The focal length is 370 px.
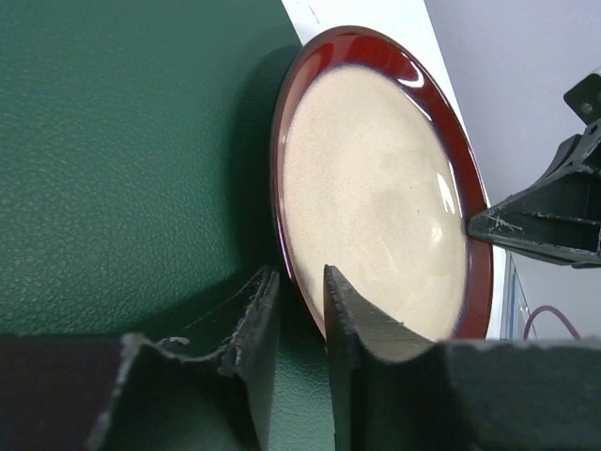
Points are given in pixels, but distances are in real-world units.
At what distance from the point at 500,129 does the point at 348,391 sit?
54.5 centimetres

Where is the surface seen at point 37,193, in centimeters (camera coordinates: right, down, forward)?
(-6.7, -0.9, 9.2)

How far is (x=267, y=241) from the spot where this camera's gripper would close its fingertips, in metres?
0.02

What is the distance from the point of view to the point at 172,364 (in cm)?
3.9

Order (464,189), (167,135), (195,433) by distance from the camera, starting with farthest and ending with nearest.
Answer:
1. (464,189)
2. (167,135)
3. (195,433)

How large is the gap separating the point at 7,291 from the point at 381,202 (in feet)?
0.56

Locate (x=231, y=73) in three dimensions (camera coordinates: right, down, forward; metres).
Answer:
(-0.029, -0.065, 0.154)

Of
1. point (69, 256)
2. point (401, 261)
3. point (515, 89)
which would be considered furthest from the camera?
point (515, 89)

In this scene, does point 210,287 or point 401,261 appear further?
point 401,261

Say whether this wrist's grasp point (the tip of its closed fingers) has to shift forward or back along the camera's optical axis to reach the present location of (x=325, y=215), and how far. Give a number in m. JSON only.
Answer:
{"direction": "forward", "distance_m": 0.023}

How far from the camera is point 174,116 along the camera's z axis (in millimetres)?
128

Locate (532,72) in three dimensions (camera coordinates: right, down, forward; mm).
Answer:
(293, -197, 459)

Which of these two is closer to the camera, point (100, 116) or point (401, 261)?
point (100, 116)

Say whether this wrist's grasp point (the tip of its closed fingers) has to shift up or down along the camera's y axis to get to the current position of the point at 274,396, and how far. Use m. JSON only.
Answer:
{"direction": "down", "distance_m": 0.048}

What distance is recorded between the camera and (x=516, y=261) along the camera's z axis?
64.4 cm

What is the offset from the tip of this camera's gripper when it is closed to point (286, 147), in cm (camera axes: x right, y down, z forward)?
(-0.6, -5.4, 1.1)

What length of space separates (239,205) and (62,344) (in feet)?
0.38

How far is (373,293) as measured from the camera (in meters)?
0.19

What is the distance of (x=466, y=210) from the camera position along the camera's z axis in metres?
0.27

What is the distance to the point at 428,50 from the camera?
0.42 meters

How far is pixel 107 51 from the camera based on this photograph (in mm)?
112

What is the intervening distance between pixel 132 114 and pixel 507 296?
57.5 cm

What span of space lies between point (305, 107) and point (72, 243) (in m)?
0.12

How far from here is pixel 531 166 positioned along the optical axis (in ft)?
1.70

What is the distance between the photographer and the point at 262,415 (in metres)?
0.09

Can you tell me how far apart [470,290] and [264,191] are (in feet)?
0.57

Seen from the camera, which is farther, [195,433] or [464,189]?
[464,189]
